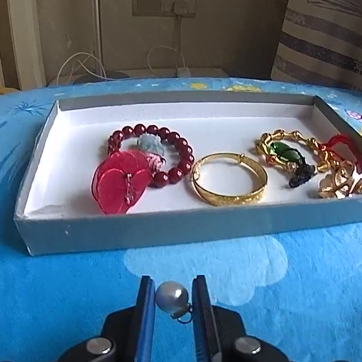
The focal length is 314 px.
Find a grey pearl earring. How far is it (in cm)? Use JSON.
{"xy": [172, 298], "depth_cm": 11.8}
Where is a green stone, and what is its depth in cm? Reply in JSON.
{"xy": [287, 153], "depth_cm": 26.4}
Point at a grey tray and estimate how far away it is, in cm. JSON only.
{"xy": [205, 227], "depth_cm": 19.0}
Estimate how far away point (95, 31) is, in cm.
68.4
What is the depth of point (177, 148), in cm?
26.7
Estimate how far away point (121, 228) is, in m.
0.180
